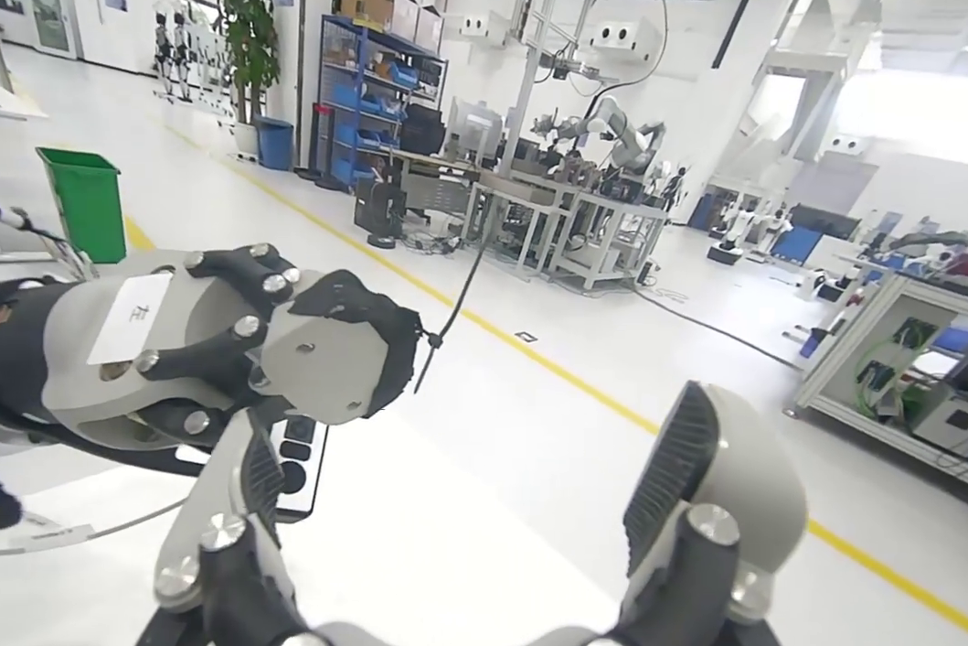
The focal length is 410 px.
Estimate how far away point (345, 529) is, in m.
0.408
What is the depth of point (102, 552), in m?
0.328
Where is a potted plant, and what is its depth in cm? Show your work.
Pixel: (246, 25)
Edge pixels: (230, 58), (277, 51)
Apparent size = √((277 - 230)² + (58 - 51)²) = 48 px
True size ≈ 48.9 cm
Distance = focal length × true size / apparent size = 410 × 48.9 / 48 = 417.7 cm
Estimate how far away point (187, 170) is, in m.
3.731
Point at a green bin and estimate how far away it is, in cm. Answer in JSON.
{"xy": [83, 182], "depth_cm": 182.7}
